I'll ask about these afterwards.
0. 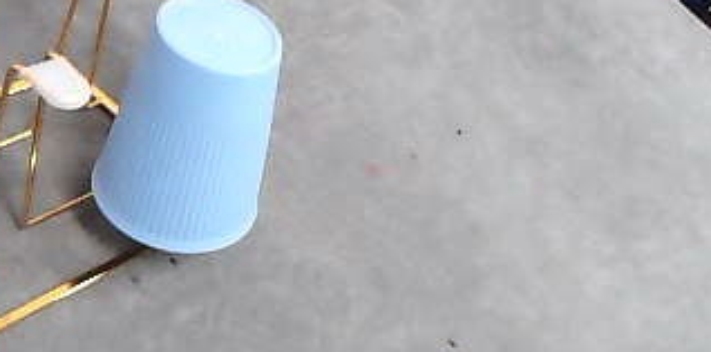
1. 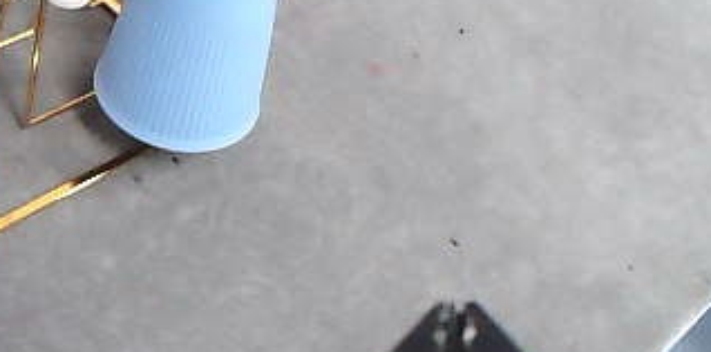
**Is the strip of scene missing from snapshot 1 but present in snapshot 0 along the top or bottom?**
top

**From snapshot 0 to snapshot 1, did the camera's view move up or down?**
down

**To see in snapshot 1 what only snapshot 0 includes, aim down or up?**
up

